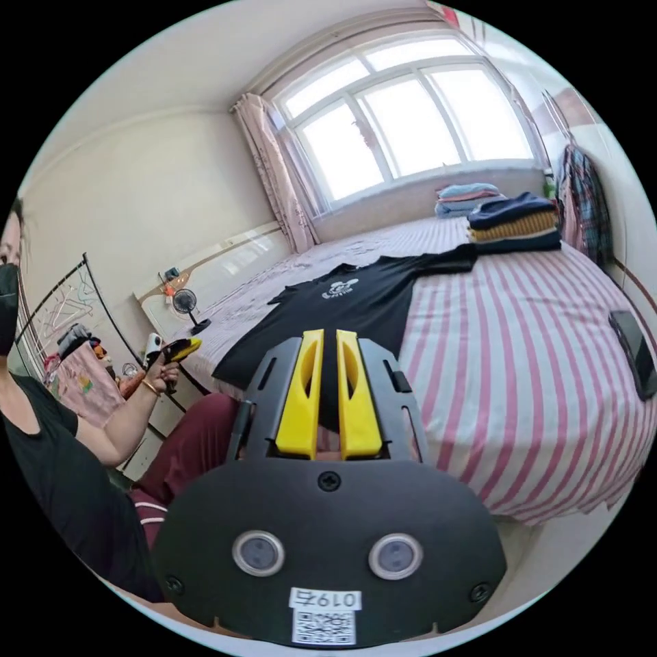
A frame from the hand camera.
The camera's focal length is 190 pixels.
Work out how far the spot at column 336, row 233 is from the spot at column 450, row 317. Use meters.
about 2.188 meters

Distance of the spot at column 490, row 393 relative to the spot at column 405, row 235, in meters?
about 1.166 meters

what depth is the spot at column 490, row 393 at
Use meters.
about 0.178 meters

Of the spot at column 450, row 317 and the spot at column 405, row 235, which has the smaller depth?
the spot at column 450, row 317

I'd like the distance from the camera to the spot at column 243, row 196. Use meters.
about 1.835 meters

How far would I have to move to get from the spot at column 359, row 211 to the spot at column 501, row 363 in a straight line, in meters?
about 2.155 meters

